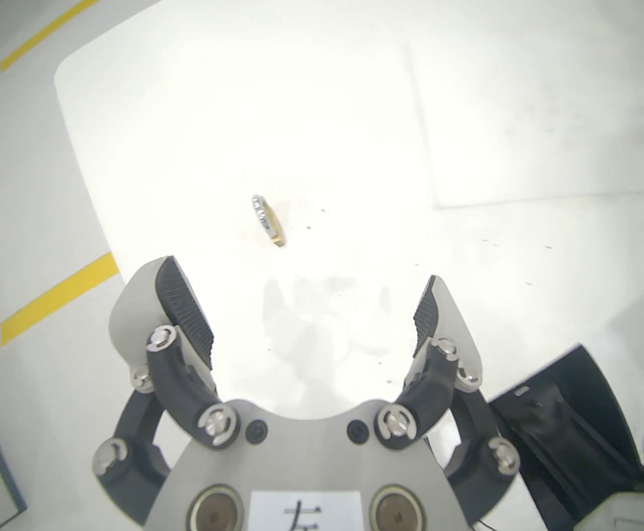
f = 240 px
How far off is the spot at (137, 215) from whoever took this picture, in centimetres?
25.5
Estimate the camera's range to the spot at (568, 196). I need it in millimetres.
242
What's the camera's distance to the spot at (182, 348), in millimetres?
75
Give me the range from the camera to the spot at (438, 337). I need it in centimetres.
9.2
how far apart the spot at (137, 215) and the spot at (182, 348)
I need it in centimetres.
24.7
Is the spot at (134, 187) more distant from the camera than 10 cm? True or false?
True
